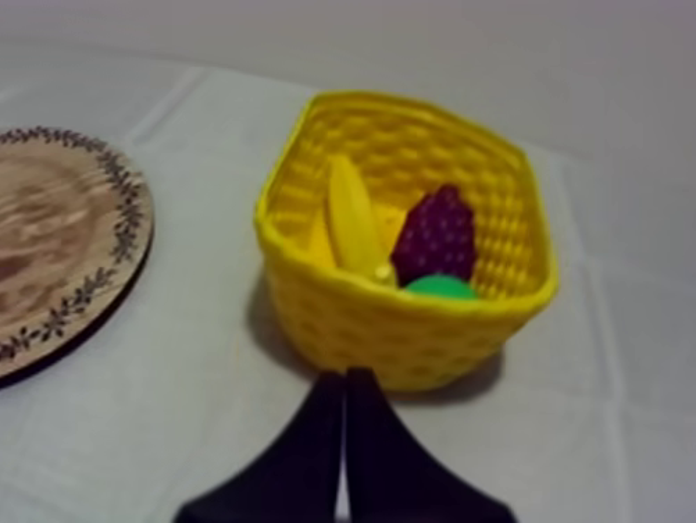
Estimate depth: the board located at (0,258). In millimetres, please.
350 mm

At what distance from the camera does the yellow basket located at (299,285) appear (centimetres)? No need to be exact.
28 cm

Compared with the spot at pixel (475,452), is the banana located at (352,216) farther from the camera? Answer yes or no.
Yes

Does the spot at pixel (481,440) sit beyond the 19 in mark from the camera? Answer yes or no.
No

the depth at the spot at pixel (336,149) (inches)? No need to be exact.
17 in

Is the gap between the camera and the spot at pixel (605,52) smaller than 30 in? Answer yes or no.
Yes

